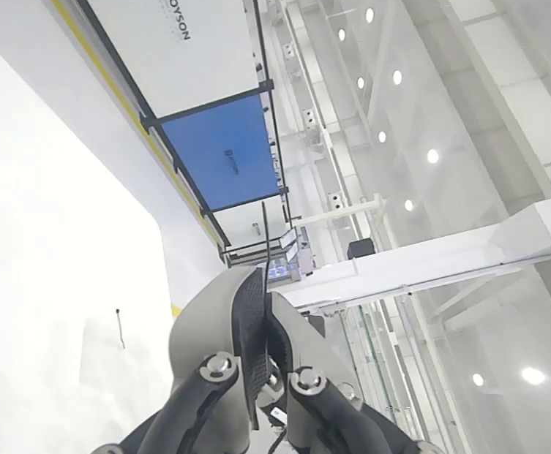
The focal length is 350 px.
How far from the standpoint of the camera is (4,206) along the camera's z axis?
359mm

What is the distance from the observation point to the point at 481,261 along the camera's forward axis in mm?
2781

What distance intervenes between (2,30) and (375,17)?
481.1 cm

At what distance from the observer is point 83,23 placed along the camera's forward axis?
200.3cm

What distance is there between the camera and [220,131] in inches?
113.40

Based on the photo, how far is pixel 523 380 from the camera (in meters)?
3.08

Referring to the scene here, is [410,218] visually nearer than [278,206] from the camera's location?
No

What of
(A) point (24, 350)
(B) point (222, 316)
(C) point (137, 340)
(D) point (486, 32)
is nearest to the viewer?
(B) point (222, 316)

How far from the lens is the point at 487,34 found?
3425mm

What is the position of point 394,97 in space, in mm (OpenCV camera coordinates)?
(1590, -1686, 4903)

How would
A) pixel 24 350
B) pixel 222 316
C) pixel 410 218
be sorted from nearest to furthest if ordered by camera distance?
pixel 222 316 → pixel 24 350 → pixel 410 218

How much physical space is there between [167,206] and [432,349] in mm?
4146

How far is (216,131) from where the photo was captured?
2869 mm

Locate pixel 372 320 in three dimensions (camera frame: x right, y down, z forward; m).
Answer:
(1.649, 1.598, 5.511)

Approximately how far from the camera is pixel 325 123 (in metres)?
6.08

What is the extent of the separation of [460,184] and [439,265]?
1327 millimetres

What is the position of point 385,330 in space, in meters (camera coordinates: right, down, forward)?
(1.848, 1.733, 5.374)

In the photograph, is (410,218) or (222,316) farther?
(410,218)

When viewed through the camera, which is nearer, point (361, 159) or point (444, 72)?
point (444, 72)

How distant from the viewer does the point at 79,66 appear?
6.006ft

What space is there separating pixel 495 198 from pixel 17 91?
12.162 feet

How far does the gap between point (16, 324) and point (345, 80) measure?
6.41 meters

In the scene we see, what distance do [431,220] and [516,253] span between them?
5.559ft
